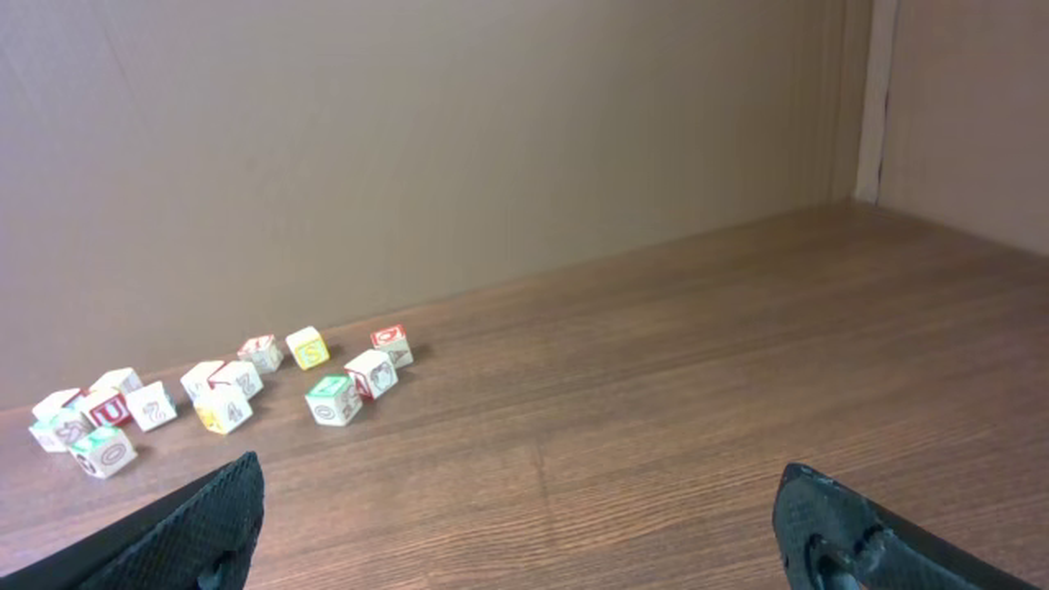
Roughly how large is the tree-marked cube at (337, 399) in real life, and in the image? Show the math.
Physical size ≈ 4.1 cm
Endpoints: (311, 412), (357, 390)
Size in pixels = √((357 − 311)² + (412 − 390)²) = 51 px
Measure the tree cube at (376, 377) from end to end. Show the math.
Physical size ≈ 3.7 cm
Endpoints: (362, 355), (385, 391)
Size in pixels = √((385 − 362)² + (391 − 355)²) = 43 px
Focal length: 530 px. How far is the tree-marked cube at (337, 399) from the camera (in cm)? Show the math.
Distance from the camera = focal length × physical size ÷ size in pixels = 530 × 4.1 ÷ 51 = 42.6 cm
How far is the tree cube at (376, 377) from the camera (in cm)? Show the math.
Distance from the camera = focal length × physical size ÷ size in pixels = 530 × 3.7 ÷ 43 = 45.6 cm
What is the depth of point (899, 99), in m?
0.576
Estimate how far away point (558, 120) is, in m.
0.569
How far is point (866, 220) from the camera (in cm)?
59.4
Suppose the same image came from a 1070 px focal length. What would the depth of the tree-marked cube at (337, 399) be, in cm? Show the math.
Distance from the camera = focal length × physical size ÷ size in pixels = 1070 × 4.1 ÷ 51 = 86.0 cm
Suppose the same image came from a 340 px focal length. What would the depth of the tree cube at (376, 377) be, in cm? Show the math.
Distance from the camera = focal length × physical size ÷ size in pixels = 340 × 3.7 ÷ 43 = 29.3 cm
